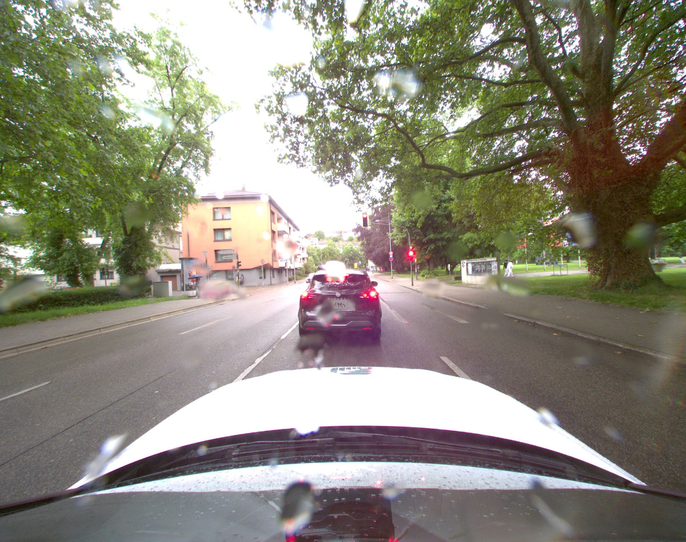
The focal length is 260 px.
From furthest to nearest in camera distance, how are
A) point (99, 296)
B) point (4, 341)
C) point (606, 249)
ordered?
point (99, 296), point (606, 249), point (4, 341)

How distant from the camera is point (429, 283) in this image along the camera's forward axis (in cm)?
2431

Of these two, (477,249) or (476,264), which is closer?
(476,264)

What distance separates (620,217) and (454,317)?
7.03m

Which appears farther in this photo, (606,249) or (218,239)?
(218,239)

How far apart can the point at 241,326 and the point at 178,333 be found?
5.45ft

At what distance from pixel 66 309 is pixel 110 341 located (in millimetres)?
7507

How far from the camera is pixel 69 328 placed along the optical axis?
8.17m

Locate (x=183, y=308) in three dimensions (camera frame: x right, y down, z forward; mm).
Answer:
(-7943, 1879, 12405)

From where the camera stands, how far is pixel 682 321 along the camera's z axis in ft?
18.2

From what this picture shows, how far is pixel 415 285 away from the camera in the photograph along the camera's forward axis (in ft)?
76.1

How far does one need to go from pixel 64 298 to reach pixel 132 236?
16.9 ft

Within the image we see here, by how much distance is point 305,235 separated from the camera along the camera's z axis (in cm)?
7181

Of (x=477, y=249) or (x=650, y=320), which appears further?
(x=477, y=249)

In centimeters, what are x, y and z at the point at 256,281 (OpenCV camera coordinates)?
(-1217, 165, 3420)

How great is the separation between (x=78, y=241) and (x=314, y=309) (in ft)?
72.3

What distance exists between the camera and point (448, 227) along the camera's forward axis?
3766 centimetres

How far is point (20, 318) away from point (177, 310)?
4.73 metres

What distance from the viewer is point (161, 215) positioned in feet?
49.9

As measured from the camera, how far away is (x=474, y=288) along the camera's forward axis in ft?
51.8

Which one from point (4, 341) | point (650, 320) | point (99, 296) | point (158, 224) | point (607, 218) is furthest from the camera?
point (158, 224)

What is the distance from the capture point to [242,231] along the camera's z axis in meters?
33.9

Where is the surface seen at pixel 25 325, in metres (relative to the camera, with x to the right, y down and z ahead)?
(-10.82, 1.87, 8.63)
